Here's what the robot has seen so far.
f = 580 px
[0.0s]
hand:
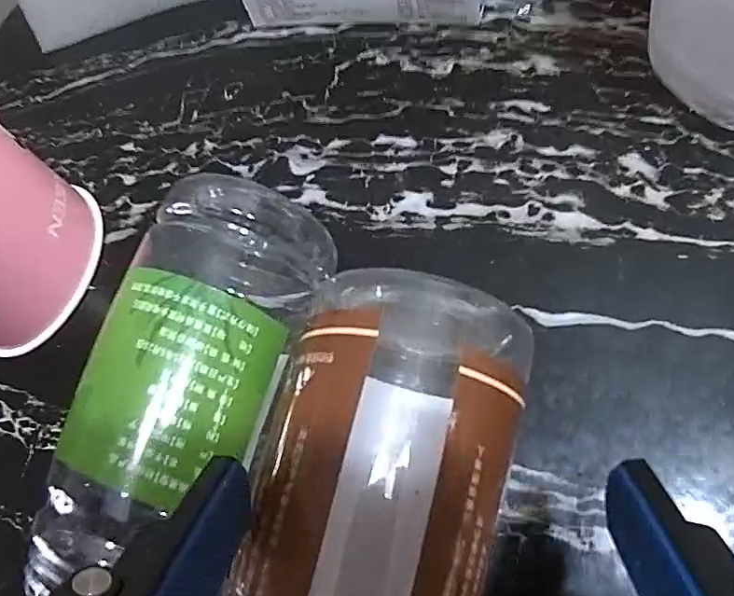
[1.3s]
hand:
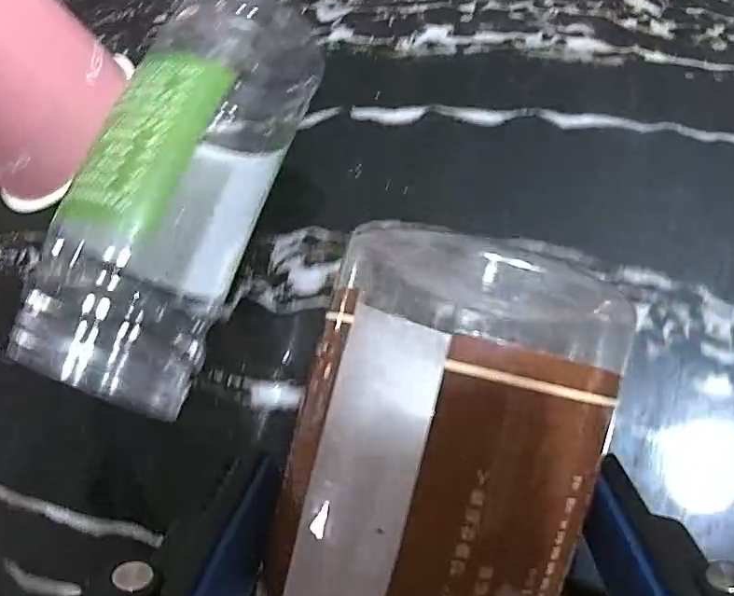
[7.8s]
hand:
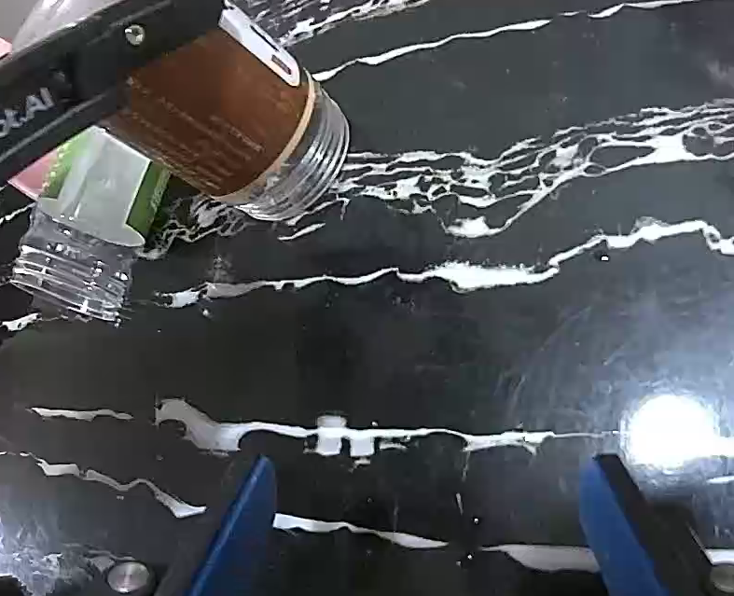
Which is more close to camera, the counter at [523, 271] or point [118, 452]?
The nearer one is the counter at [523, 271].
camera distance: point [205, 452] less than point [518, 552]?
nope
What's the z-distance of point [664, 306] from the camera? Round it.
About 6 inches from the camera.
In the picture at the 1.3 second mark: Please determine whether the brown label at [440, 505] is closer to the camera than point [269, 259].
yep
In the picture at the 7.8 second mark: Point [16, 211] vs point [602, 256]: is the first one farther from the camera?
yep
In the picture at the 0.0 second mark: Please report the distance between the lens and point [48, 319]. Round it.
Somewhere near 9 inches.
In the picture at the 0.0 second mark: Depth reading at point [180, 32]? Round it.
Maybe 12 inches.
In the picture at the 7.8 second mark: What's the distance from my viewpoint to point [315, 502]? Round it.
Its depth is about 7 inches.
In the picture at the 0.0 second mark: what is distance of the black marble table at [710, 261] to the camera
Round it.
Approximately 7 inches.
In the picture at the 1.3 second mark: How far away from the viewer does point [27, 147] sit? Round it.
Looks like 8 inches.
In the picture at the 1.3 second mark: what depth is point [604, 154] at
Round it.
That's 7 inches.
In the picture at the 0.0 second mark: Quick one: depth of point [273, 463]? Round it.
I'd estimate 5 inches.
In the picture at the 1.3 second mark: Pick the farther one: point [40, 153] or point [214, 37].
That would be point [40, 153].
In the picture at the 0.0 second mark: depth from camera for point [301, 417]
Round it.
The camera is 5 inches from point [301, 417].
